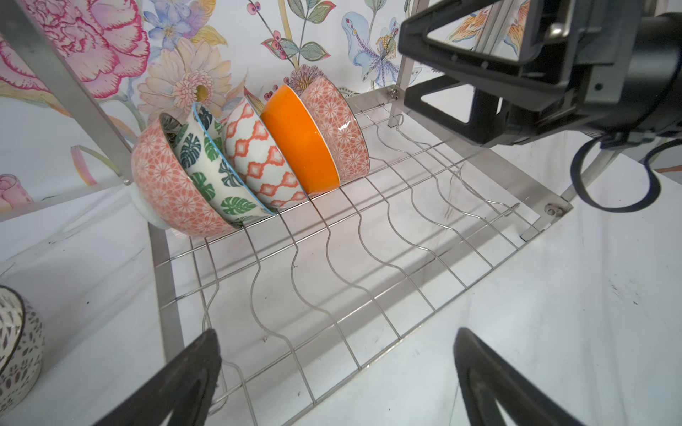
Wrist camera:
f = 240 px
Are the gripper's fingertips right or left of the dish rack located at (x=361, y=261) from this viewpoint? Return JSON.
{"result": "left"}
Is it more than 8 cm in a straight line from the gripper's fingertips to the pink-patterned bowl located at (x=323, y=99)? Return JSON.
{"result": true}
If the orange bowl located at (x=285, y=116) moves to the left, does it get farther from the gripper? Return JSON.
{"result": true}
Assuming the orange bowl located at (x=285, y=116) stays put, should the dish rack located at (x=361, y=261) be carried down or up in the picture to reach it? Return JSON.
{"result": "up"}
